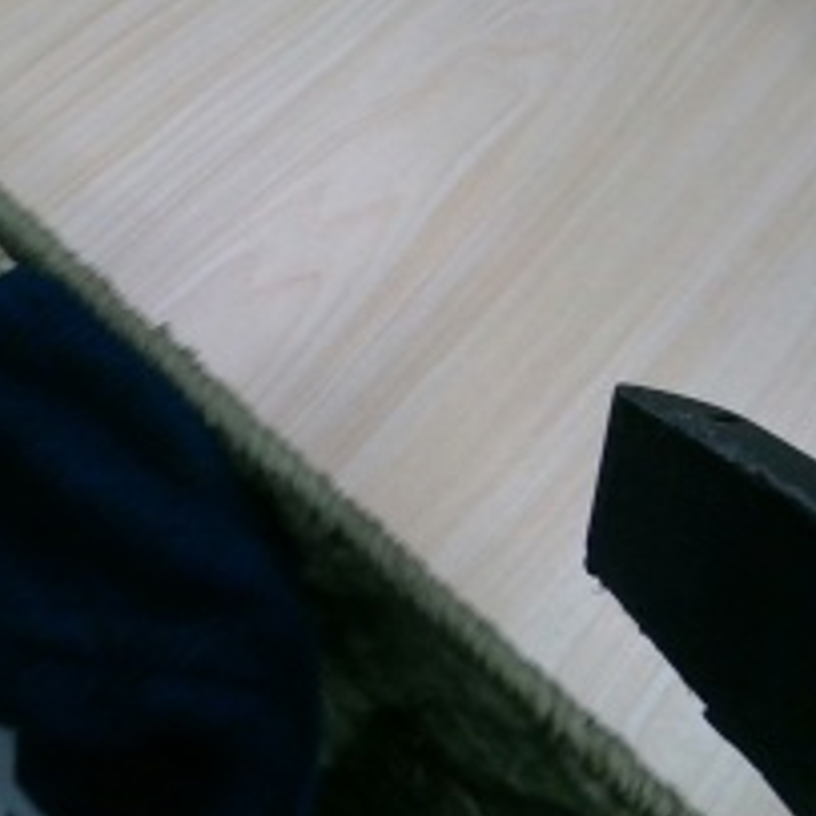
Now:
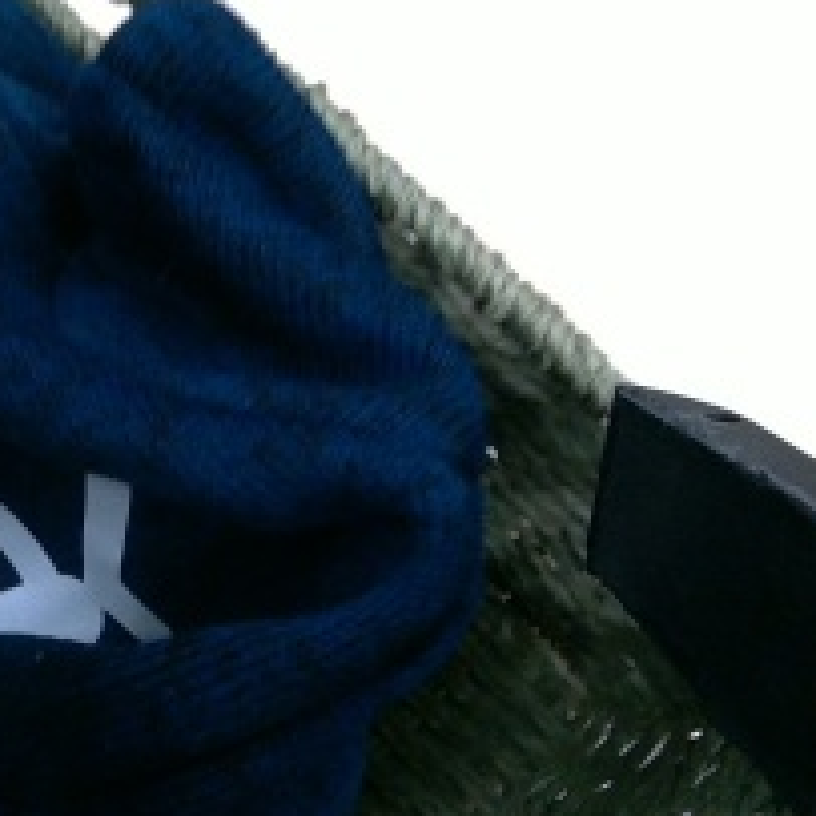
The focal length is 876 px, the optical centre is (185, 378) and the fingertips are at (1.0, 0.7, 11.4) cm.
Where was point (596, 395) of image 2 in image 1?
[415, 601]
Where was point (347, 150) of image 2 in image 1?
[186, 389]
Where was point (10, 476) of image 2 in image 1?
out of view
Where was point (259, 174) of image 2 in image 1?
[103, 424]
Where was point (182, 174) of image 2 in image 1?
[30, 436]
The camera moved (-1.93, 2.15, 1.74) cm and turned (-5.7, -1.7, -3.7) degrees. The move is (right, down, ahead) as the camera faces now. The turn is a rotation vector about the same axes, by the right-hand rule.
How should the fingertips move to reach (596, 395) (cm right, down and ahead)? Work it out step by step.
Same point in image 1: (415, 601)
Lens distortion: small
With the camera's turn undone = (415, 601) rotated by (5.7, 1.7, 3.7) degrees = (426, 527)
Disparity in x = 426 - 596 = -170 px
Pixels from centre = 426 - 185 = 241 px
Depth = (focal length · move right - pixels from centre · move ahead) / disparity = (876 · (-1.93) - 241 · 1.74) / (-170) = (-1690.68 - 419.34) / (-170) = -2110.02 / (-170) = 12.4 cm
Right of the camera = (x - centre x) · depth / focal length = (596 - 185) · 12.4 / 876 = 5.8 cm
Down from the camera = (y - centre y) · depth / focal length = (395 - 378) · 12.4 / 876 = 0.2 cm
From the fingertips = (right, down, depth) - fingertips = (5.8, 0.2, 12.4) - (1.0, 0.7, 11.4) = (4.8, -0.5, 1.0) cm
Between the fingers? maybe
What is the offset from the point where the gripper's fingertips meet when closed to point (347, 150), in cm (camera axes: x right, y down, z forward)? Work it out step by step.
Same point in image 1: (186, 389)
Lens distortion: small
With the camera's turn undone = (186, 389) rotated by (5.7, 1.7, 3.7) degrees = (214, 303)
Disparity in y = 303 - 150 = 153 px
Pixels from centre = 303 - 378 = -75 px
Depth = (focal length · move down - pixels from centre · move ahead) / disparity = (876 · 2.15 - (-75) · 1.74) / 153 = (1883.4 - (-130.5)) / 153 = 2013.9 / 153 = 13.2 cm
Right of the camera = (x - centre x) · depth / focal length = (347 - 185) · 13.2 / 876 = 2.4 cm
Down from the camera = (y - centre y) · depth / focal length = (150 - 378) · 13.2 / 876 = -3.4 cm
From the fingertips = (right, down, depth) - fingertips = (2.4, -3.4, 13.2) - (1.0, 0.7, 11.4) = (1.4, -4.1, 1.8) cm
Between the fingers? no
